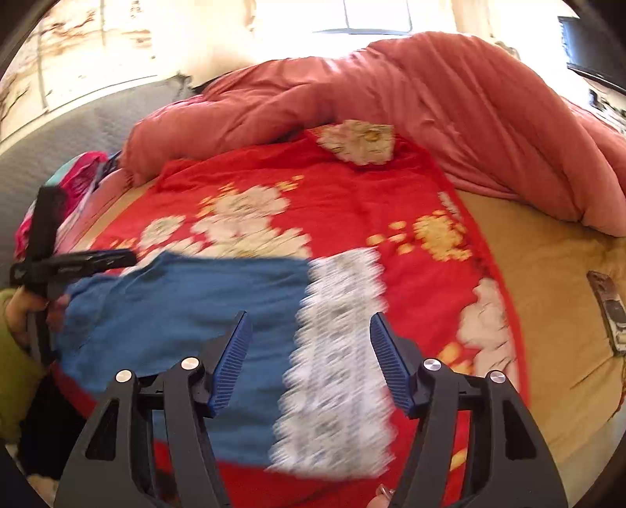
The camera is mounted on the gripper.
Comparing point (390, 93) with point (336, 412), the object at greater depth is point (390, 93).
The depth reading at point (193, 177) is 57.5cm.
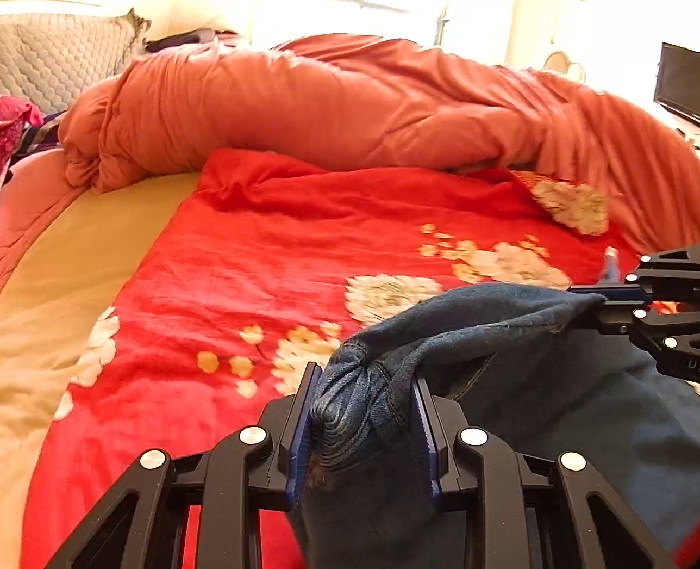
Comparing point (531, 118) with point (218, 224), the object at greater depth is point (531, 118).
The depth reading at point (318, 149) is 51.8cm.
